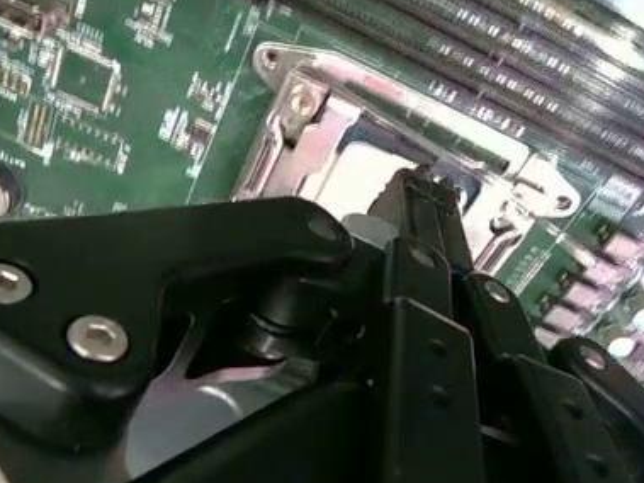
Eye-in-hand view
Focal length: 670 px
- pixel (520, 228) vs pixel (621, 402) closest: Pixel (621, 402)
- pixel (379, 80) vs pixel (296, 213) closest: Pixel (296, 213)
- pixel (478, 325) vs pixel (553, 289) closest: Pixel (478, 325)
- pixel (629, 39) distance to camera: 6.6 in
